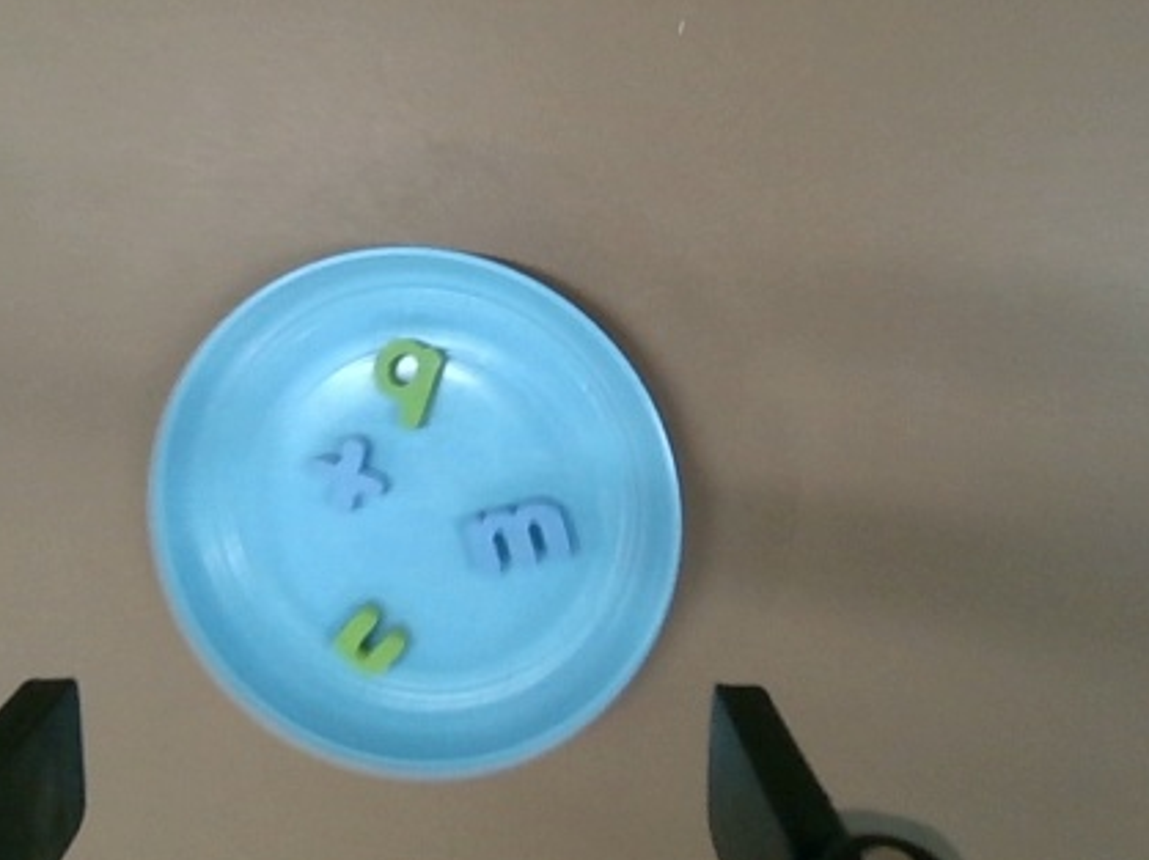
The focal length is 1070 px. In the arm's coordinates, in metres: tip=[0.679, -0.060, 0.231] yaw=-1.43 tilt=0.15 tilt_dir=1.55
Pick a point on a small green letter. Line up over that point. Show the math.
Small green letter: at (413, 386)
Going straight down, the gripper lands at: (534, 464)
Gap right in the image ≈ -0.045 m
Gap up in the image ≈ 0.031 m
Image right, in the arm's axes = (cos(yaw), sin(yaw)) = (cos(-1.43), sin(-1.43)) = (0.140, -0.990)
Image up, in the arm's axes = (-sin(yaw), cos(yaw)) = (0.990, 0.140)
Move = gap right × image right + gap up × image up = -0.045 × (0.140, -0.990) + 0.031 × (0.990, 0.140) = (0.024, 0.049) m
Goal = tip + move = (0.679, -0.060) + (0.024, 0.049) = (0.703, -0.011) m
Length of the move = √(0.024² + 0.049²) = 0.055 m
Lined up already (within 0.02 m)? 0.055 ≥ 0.02, so no
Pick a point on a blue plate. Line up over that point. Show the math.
Blue plate: at (413, 482)
Going straight down, the gripper lands at: (534, 464)
Gap right in the image ≈ -0.048 m
Gap up in the image ≈ -0.007 m
Image right, in the arm's axes = (cos(yaw), sin(yaw)) = (cos(-1.43), sin(-1.43)) = (0.140, -0.990)
Image up, in the arm's axes = (-sin(yaw), cos(yaw)) = (0.990, 0.140)
Move = gap right × image right + gap up × image up = -0.048 × (0.140, -0.990) + (-0.007) × (0.990, 0.140) = (-0.014, 0.047) m
Goal = tip + move = (0.679, -0.060) + (-0.014, 0.047) = (0.665, -0.013) m
Length of the move = √((-0.014)² + 0.047²) = 0.049 m
Lined up already (within 0.02 m)? 0.049 ≥ 0.02, so no
